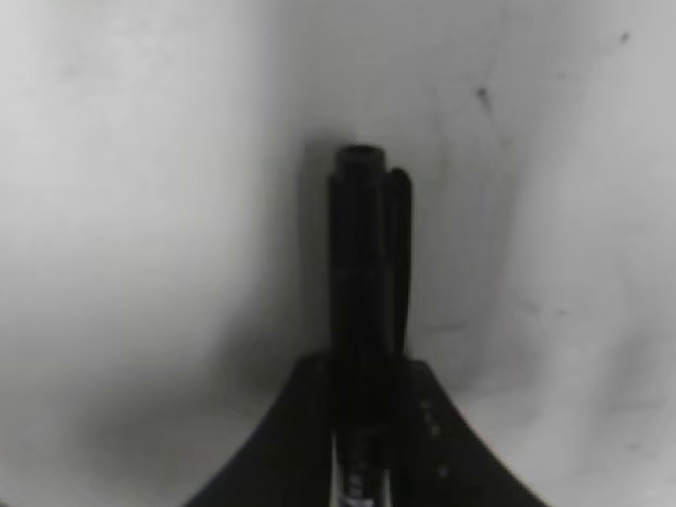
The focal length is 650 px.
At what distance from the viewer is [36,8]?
3.51 inches

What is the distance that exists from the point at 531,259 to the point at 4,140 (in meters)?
0.088

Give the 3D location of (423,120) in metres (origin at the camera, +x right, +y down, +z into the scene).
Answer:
(0.013, -0.021, 0.102)

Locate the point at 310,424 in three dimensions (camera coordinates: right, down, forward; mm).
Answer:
(-4, 24, 94)

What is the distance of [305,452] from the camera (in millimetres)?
87

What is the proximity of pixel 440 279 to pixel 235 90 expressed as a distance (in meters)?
0.048

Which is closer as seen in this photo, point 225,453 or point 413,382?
point 413,382

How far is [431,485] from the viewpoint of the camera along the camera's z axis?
80 mm

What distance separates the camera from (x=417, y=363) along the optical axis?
0.381 feet

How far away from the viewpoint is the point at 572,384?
0.130m

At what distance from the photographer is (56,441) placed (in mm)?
123

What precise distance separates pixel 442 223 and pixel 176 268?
46mm

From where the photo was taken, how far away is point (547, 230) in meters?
0.113

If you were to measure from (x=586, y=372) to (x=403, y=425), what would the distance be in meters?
0.049

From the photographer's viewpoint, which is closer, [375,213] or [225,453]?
[375,213]

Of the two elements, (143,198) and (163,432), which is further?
(163,432)

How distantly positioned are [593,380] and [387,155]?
0.065m

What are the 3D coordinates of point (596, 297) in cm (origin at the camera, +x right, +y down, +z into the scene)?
(4.8, 0.8, 12.1)

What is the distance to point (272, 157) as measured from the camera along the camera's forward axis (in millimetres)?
102

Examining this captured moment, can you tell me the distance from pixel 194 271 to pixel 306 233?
20mm

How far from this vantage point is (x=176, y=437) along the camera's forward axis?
0.412 ft
